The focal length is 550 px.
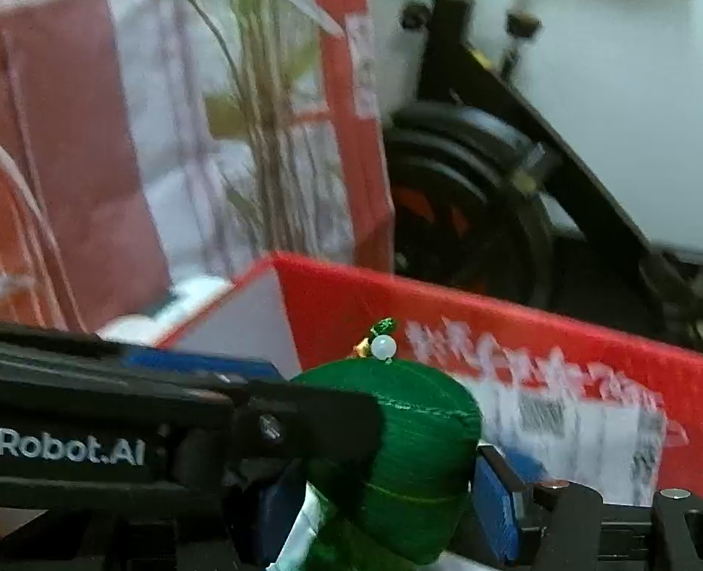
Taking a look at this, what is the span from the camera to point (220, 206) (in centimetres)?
58.3

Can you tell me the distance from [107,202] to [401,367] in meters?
0.41

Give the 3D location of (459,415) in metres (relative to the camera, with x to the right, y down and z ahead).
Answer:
(0.029, 0.035, 0.145)

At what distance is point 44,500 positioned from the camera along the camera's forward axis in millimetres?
63

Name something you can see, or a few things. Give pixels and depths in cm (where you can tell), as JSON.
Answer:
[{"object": "black exercise bike", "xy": [573, 177], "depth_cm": 74.8}, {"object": "white bead", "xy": [385, 345]}]

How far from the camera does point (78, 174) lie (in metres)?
0.44

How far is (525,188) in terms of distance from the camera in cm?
76.9

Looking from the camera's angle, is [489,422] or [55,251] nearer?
[489,422]

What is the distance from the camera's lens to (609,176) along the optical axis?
0.95m

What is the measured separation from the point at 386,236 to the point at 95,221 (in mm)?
464

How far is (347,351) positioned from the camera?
314mm

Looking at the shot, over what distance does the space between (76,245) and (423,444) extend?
16.43 inches

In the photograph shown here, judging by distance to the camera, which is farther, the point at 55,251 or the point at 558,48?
the point at 558,48

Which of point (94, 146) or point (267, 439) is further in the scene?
point (94, 146)

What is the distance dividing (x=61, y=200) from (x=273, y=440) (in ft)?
1.35

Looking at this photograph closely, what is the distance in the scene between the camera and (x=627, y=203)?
950mm

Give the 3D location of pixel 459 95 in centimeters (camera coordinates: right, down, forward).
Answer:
(15.8, -29.1, 79.3)

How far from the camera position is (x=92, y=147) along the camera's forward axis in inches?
17.39
